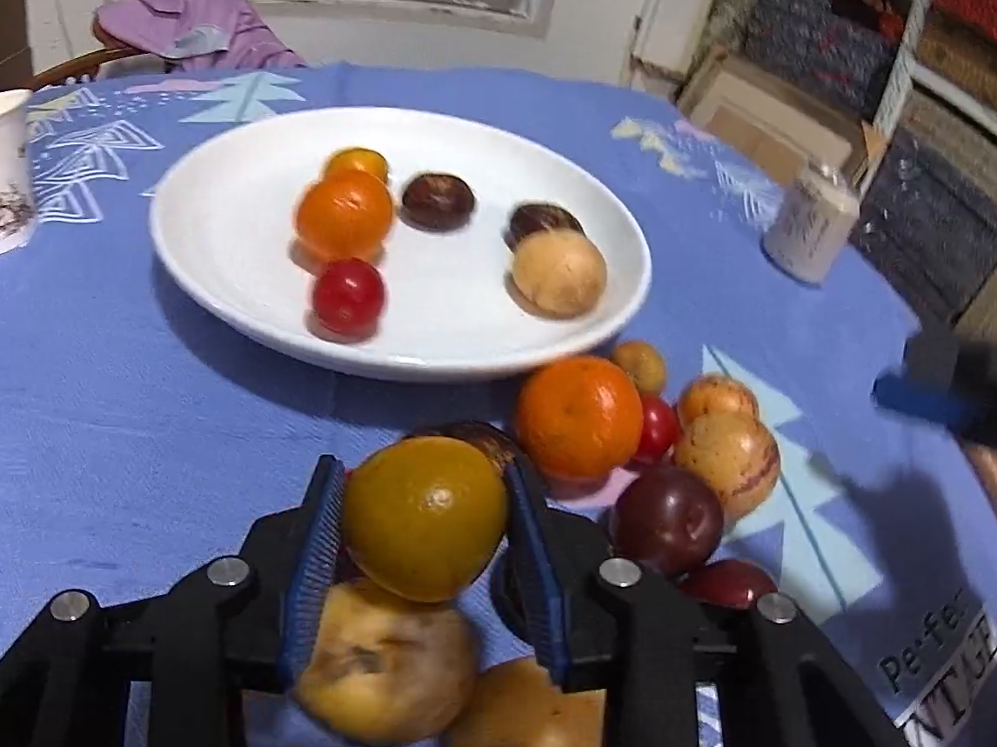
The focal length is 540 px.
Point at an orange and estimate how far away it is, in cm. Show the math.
Pixel: (582, 409)
Edge pixels: (578, 356), (578, 480)
Apparent span = 480 - 356 = 124 px
True span ≈ 4.3 cm
Depth = focal length × true span / apparent span = 540 × 4.3 / 124 = 18.7 cm
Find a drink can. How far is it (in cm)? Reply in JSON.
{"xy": [819, 212], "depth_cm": 31.6}
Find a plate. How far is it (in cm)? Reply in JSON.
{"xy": [224, 204], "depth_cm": 27.2}
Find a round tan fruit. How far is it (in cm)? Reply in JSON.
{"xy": [393, 671], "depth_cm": 10.4}
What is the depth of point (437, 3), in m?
1.236
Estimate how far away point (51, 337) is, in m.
0.202
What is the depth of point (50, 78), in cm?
75.5
